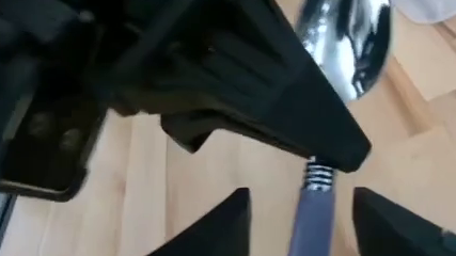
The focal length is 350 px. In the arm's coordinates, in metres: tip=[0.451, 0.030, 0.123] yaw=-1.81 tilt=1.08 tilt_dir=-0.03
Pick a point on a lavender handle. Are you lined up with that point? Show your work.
Lavender handle: at (308, 235)
Going straight down, the gripper lands at: (314, 208)
Gap right in the image ≈ -0.003 m
Gap up in the image ≈ -0.009 m
Image right, in the arm's axes = (cos(yaw), sin(yaw)) = (cos(-1.81), sin(-1.81)) = (-0.237, -0.972)
Image up, in the arm's axes = (-sin(yaw), cos(yaw)) = (0.972, -0.237)
Move = gap right × image right + gap up × image up = -0.003 × (-0.237, -0.972) + (-0.009) × (0.972, -0.237) = (-0.008, 0.005) m
Goal = tip + move = (0.451, 0.030) + (-0.008, 0.005) = (0.443, 0.035) m
Distance to move = √((-0.008)² + 0.005²) = 0.009 m
Lined up (within 0.02 m)? 0.009 < 0.02, so yes
